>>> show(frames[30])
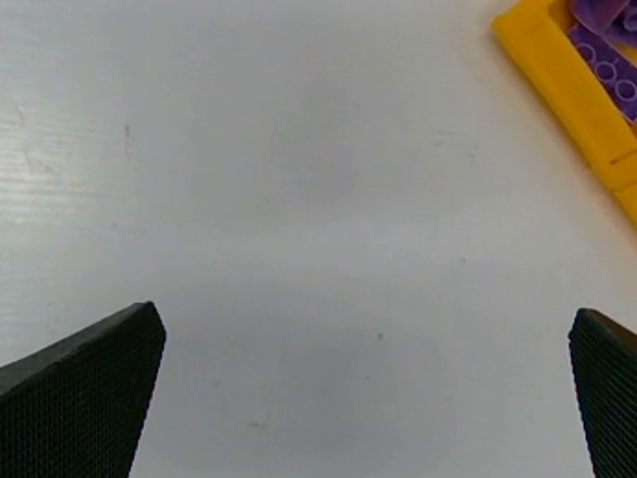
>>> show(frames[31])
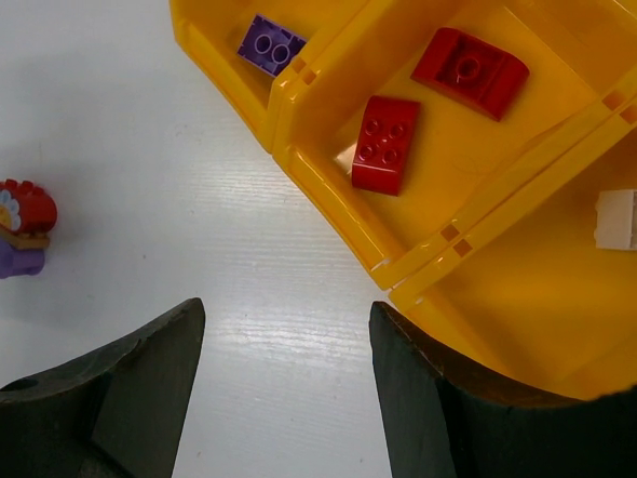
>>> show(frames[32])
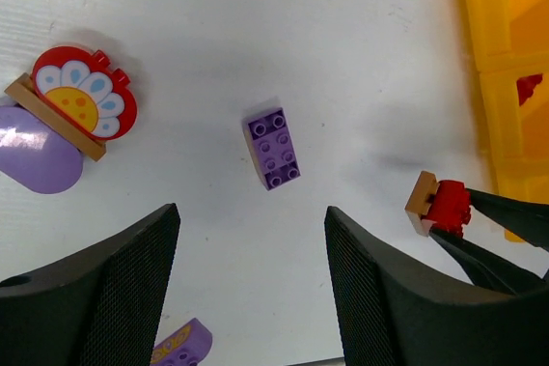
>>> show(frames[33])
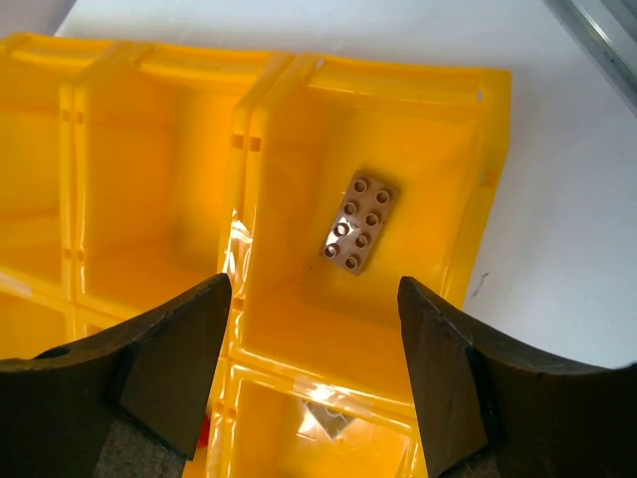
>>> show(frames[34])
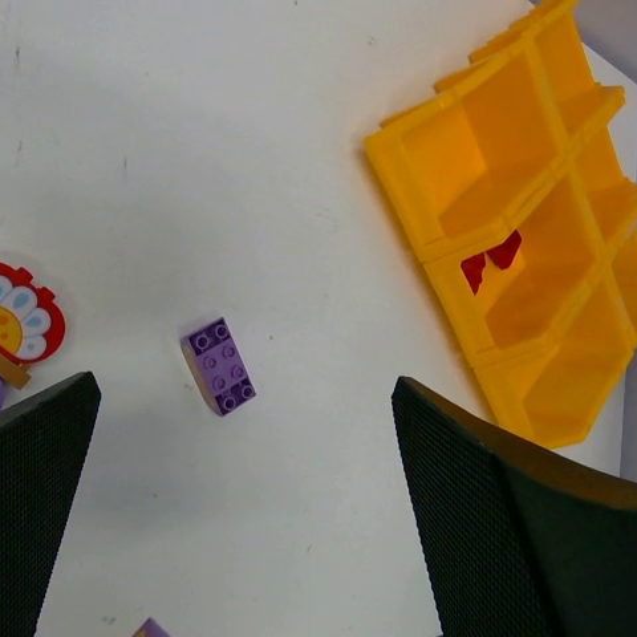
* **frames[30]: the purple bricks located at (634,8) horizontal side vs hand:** Right
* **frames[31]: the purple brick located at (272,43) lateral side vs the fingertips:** Left
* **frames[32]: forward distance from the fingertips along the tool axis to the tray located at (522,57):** 200 millimeters
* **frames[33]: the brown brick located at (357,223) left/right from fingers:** Right: 25 millimeters
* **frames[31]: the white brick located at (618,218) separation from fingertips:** 191 millimeters
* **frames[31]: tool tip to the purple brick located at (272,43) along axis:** 216 millimeters
